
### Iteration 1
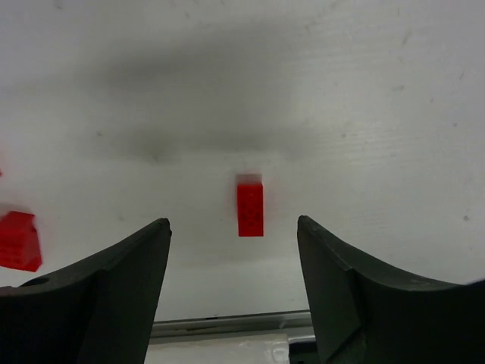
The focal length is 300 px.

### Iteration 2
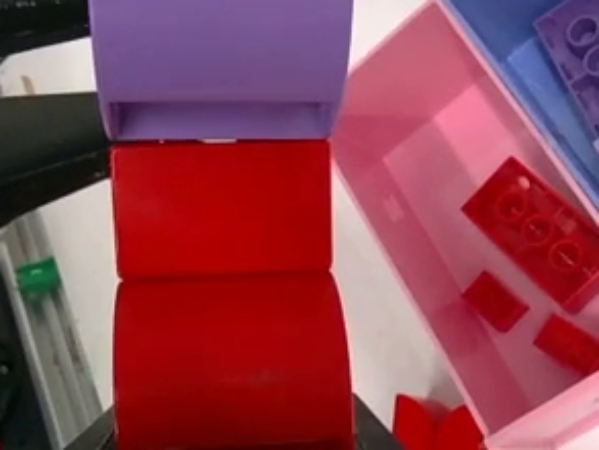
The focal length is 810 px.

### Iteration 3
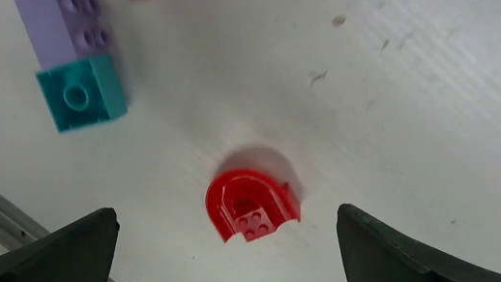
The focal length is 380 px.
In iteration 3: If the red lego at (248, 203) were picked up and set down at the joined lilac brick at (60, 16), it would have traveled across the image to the left.
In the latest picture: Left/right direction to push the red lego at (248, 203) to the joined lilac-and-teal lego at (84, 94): left.
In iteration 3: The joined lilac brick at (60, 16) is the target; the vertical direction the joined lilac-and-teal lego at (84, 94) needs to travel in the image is up.
